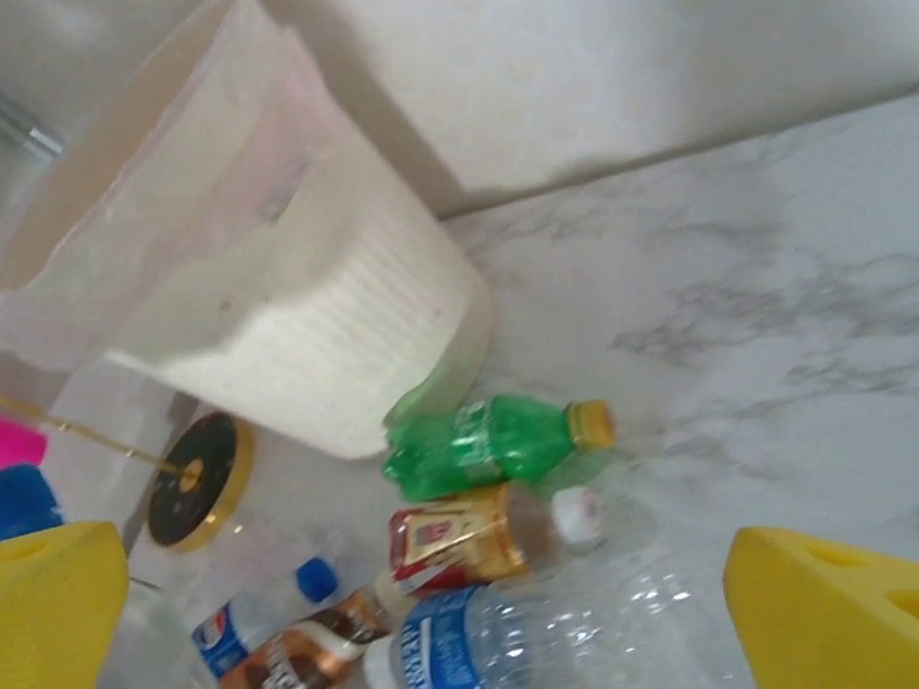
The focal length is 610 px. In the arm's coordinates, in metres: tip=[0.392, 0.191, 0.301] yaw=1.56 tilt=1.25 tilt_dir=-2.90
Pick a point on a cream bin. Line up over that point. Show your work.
Cream bin: at (283, 332)
Going straight down, the gripper lands: below the picture
Offset right in the picture ≈ -0.187 m
Offset up in the picture ≈ 0.214 m
Picture right, in the arm's axes = (cos(yaw), sin(yaw)) = (cos(1.56), sin(1.56)) = (0.011, 1.000)
Picture up, in the arm's axes = (-sin(yaw), cos(yaw)) = (-1.000, 0.011)
Move = offset right × picture right + offset up × picture up = -0.187 × (0.011, 1.000) + 0.214 × (-1.000, 0.011) = (-0.216, -0.185) m
Target = tip + move = (0.392, 0.191) + (-0.216, -0.185) = (0.176, 0.006) m
Distance to move = √((-0.216)² + (-0.185)²) = 0.284 m
Already lined up (within 0.02 m)? 0.284 ≥ 0.02, so no
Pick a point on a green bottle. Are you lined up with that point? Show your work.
Green bottle: at (492, 441)
Going straight down, the gripper lands: below the picture
Offset right in the picture ≈ -0.113 m
Offset up in the picture ≈ 0.168 m
Picture right, in the arm's axes = (cos(yaw), sin(yaw)) = (cos(1.56), sin(1.56)) = (0.011, 1.000)
Picture up, in the arm's axes = (-sin(yaw), cos(yaw)) = (-1.000, 0.011)
Move = offset right × picture right + offset up × picture up = -0.113 × (0.011, 1.000) + 0.168 × (-1.000, 0.011) = (-0.169, -0.111) m
Target = tip + move = (0.392, 0.191) + (-0.169, -0.111) = (0.223, 0.080) m
Distance to move = √((-0.169)² + (-0.111)²) = 0.202 m
Lined up (within 0.02 m)? 0.202 ≥ 0.02, so no
